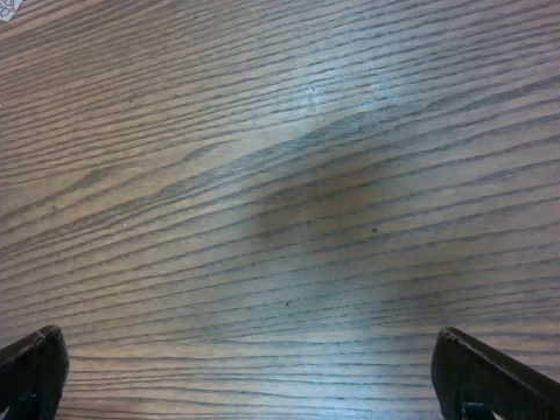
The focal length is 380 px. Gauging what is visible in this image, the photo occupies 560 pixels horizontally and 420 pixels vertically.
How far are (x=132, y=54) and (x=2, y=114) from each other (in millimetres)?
102

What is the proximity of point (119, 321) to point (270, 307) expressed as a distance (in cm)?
10.4

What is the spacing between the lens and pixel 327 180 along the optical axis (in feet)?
0.686

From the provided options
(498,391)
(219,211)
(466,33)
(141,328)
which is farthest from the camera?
(141,328)

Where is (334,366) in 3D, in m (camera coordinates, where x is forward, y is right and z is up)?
(0.228, 0.032, -0.093)

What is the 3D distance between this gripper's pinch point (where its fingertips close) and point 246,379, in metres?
0.162

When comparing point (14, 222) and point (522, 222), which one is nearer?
point (522, 222)

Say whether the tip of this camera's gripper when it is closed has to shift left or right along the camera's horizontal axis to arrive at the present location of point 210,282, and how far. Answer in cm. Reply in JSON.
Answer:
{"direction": "left", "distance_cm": 3.4}

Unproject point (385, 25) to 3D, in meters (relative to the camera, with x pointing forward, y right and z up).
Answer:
(0.192, 0.052, 0.092)

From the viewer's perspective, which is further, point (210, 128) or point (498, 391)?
point (210, 128)

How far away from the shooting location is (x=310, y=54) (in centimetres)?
19.9

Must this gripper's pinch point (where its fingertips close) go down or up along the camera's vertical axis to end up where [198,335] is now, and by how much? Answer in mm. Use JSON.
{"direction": "down", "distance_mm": 46}

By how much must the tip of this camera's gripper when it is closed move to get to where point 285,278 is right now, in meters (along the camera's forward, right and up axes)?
(0.128, 0.011, -0.005)

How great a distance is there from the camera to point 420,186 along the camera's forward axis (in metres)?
0.203

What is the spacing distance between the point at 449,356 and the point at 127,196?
0.645ft

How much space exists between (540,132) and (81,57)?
25.2 centimetres

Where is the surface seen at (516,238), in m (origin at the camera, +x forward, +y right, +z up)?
(0.200, 0.118, -0.014)

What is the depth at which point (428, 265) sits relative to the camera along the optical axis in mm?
209

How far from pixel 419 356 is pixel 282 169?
0.425 ft

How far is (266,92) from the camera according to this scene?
0.674ft

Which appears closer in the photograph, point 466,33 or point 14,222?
point 466,33

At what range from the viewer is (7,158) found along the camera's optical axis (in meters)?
0.237

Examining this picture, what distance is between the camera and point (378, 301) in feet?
0.711

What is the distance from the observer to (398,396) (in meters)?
0.225

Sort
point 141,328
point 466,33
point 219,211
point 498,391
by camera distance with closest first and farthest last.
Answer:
1. point 498,391
2. point 466,33
3. point 219,211
4. point 141,328

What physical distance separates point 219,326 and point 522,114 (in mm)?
199

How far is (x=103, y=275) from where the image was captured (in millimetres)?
241
